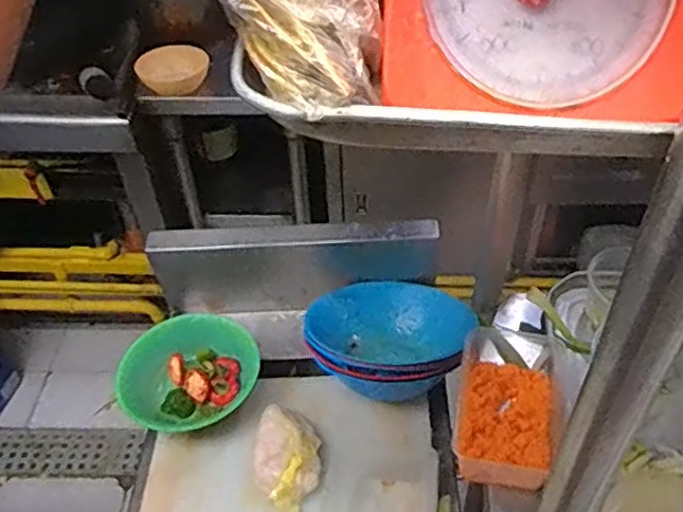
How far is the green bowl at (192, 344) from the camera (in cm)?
87.1
